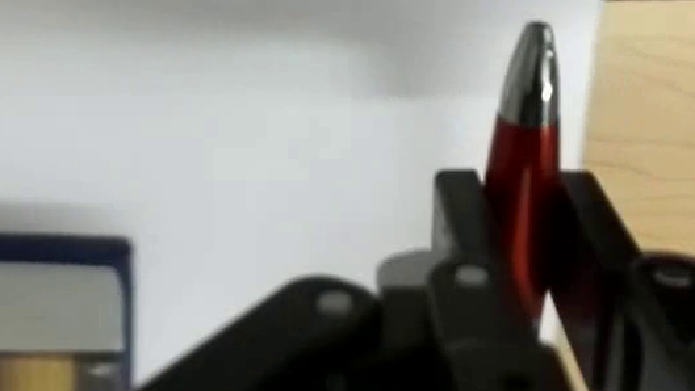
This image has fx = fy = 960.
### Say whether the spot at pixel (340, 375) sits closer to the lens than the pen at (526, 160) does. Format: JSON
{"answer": true}

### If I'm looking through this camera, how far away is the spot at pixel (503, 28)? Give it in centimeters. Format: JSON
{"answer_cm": 20.2}

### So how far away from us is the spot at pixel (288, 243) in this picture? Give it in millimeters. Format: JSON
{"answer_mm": 225}

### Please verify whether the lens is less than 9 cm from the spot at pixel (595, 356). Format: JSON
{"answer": false}

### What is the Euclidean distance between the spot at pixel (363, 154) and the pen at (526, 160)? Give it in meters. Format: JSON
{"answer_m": 0.060}

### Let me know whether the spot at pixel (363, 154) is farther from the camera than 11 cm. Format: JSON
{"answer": true}

